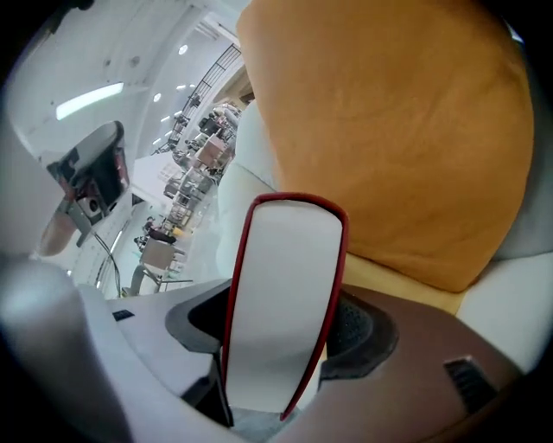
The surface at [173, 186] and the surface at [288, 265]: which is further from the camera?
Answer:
surface at [173, 186]
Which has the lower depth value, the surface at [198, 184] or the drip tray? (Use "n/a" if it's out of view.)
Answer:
n/a
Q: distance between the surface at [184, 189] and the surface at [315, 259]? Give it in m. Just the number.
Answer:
4.95
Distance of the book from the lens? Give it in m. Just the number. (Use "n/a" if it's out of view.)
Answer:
0.06
